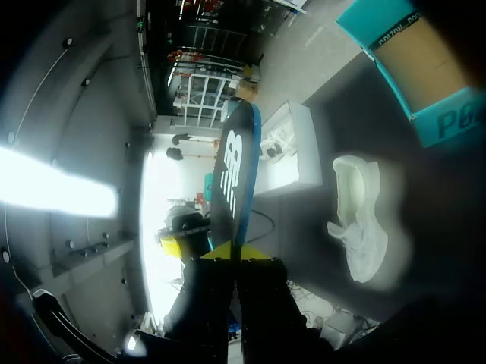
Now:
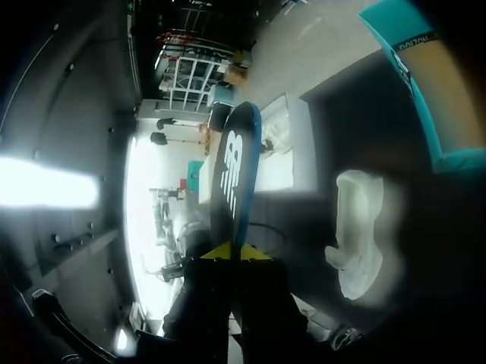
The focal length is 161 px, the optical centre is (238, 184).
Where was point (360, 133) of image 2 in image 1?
[355, 127]
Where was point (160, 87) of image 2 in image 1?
[174, 104]
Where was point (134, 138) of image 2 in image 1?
[150, 153]
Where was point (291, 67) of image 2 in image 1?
[298, 78]
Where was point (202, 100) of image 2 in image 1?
[216, 116]
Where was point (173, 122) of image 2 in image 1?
[188, 138]
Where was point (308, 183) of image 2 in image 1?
[313, 179]
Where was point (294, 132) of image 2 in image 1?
[297, 133]
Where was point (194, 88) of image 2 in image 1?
[208, 104]
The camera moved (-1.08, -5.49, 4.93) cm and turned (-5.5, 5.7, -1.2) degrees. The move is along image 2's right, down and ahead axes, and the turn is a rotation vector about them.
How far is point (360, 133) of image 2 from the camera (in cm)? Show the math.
Match in image 1: (355, 127)
Lens distortion: too large to triangulate
Depth by eye ≈ 28.5 cm
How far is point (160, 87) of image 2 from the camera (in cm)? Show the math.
Match in image 1: (174, 104)
Lens distortion: too large to triangulate
Depth by eye ≈ 316.6 cm
